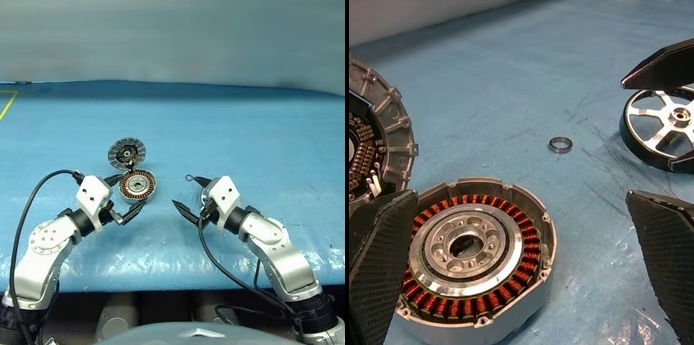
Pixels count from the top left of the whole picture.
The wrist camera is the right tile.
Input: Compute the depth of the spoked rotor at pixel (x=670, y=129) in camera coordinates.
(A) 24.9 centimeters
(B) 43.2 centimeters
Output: (A)
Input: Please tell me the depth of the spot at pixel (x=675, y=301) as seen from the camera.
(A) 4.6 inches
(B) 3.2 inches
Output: (B)
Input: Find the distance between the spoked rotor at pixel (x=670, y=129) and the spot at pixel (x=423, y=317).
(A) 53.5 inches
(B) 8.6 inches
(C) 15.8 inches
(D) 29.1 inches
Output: (B)
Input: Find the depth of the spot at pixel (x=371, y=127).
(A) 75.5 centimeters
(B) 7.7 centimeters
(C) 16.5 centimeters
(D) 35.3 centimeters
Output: (C)
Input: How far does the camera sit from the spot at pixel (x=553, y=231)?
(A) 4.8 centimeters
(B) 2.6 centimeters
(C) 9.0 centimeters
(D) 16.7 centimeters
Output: (D)
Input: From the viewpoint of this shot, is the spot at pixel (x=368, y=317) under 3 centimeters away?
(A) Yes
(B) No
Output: (B)
